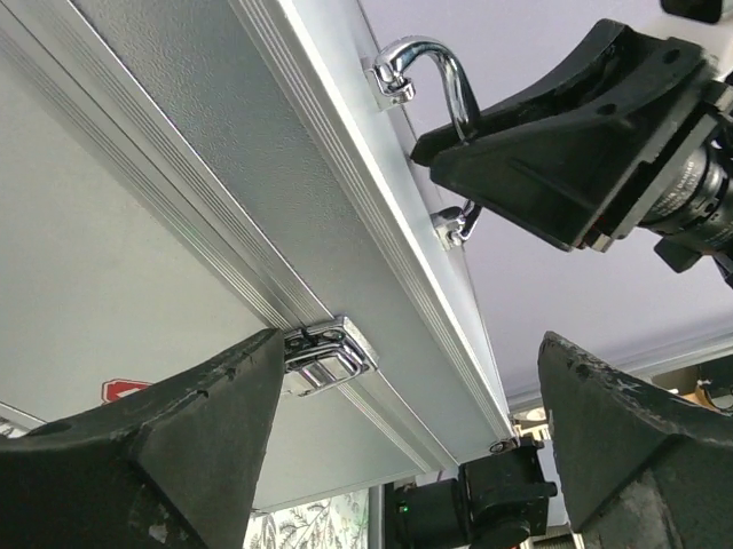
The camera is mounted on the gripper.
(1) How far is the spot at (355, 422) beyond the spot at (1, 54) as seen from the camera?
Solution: 10.7 centimeters
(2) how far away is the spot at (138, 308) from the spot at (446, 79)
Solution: 14.8 centimeters
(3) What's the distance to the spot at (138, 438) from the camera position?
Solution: 7.4 centimeters
